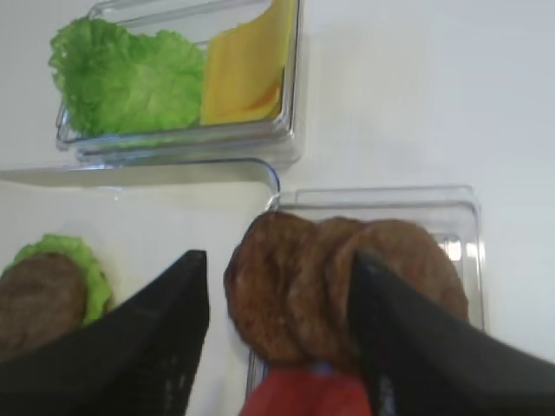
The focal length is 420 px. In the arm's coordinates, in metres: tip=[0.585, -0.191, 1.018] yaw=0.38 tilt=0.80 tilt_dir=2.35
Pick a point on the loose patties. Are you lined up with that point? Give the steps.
Loose patties: at (339, 286)
Going straight down, the gripper lands at: (379, 319)
Offset right in the image ≈ -0.013 m
Offset up in the image ≈ 0.015 m
Image right, in the arm's axes = (cos(yaw), sin(yaw)) = (cos(0.38), sin(0.38)) = (0.929, 0.371)
Image up, in the arm's axes = (-sin(yaw), cos(yaw)) = (-0.371, 0.929)
Move = offset right * image right + offset up * image up = -0.013 * (0.929, 0.371) + 0.015 * (-0.371, 0.929) = (-0.018, 0.009) m
New position = tip + move = (0.585, -0.191) + (-0.018, 0.009) = (0.567, -0.182) m
Length of the move = sqrt((-0.018)^2 + 0.009^2) = 0.02012 m
Lined up (within 0.02 m)? 0.02012 >= 0.02, so no
